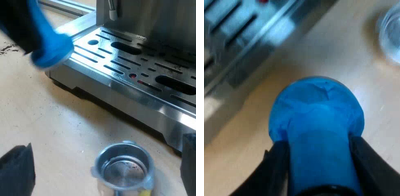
Estimate how far from the lens the blue tamper seen at 316,118 is. Use cm. No need to be exact. Number only.
=> 11
Which would the camera see as farther away: the point at 298,27 or the point at 317,36?
=> point at 317,36
Depth of the point at 323,95 from the viewer in cm? No need to be exact. Number only.
=> 12
Which object has the greater depth, the point at 268,23 or the point at 247,184?
=> point at 268,23
Is it the point at 218,54 or the point at 302,36 that's farther from the camera?
=> point at 302,36
Next, the distance between the point at 317,36 and the point at 247,184. Use cm. No need to be exact. Number only.
=> 20
How long would a straight line from the point at 323,95 to the point at 218,54 be in cm? No need to be exact. Number only.
=> 11
